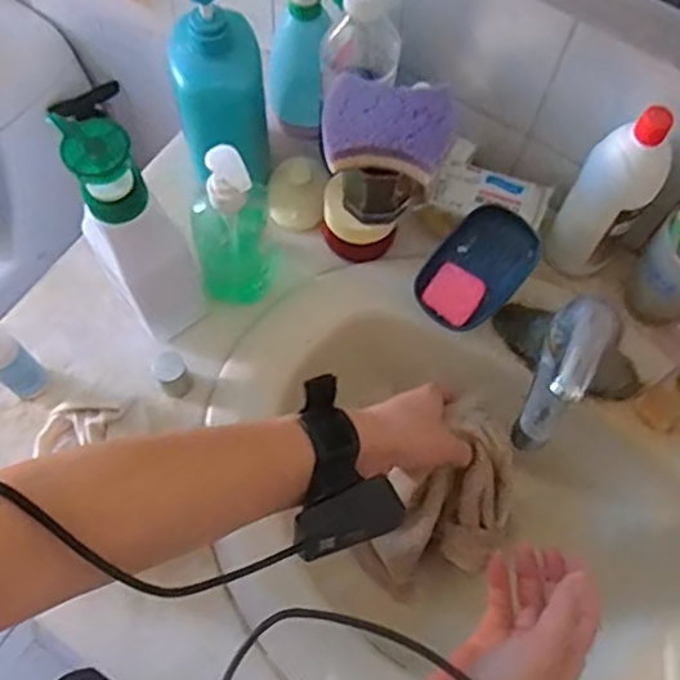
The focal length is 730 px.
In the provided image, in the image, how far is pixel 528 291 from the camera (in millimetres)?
718

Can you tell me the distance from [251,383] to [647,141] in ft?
1.243

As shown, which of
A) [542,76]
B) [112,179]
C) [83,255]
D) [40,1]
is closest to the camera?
[112,179]

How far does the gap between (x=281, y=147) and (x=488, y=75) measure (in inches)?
8.60

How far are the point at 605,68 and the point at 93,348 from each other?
50.9cm

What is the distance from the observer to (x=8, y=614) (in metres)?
0.332

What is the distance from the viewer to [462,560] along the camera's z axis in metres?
0.644

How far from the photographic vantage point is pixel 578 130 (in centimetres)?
65.1

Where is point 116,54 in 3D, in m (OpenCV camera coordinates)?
(-0.324, -0.414, 1.052)

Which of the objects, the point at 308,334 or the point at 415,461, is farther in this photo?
the point at 308,334

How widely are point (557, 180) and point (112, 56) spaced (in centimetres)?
69.9

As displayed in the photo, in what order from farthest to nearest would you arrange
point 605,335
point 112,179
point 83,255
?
point 83,255 → point 605,335 → point 112,179

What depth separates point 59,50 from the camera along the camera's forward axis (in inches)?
41.56

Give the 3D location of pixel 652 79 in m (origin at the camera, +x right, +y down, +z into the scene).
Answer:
(0.246, -0.206, 0.572)

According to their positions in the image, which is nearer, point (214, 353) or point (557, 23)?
point (557, 23)

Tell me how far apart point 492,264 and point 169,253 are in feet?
0.909

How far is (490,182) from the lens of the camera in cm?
68.2

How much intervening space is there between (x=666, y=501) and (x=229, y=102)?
0.513 meters

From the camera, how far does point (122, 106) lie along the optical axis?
1085mm

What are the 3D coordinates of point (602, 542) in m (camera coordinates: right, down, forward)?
(0.244, 0.189, 0.675)

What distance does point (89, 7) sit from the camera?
101.2 centimetres

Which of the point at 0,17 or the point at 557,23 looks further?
the point at 0,17

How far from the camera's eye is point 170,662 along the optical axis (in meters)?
0.570
